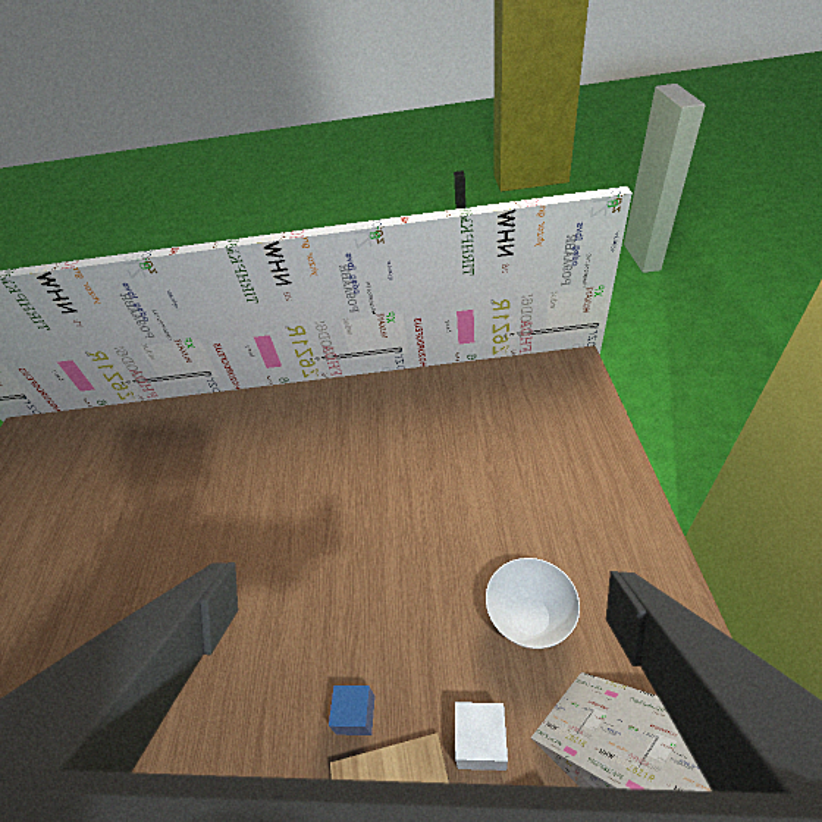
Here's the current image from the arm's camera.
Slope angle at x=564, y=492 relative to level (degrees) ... 0
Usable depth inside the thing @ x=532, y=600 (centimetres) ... 4
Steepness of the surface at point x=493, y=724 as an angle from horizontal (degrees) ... 0
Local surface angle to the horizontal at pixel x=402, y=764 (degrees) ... 0
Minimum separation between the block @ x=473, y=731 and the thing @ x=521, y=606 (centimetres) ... 6
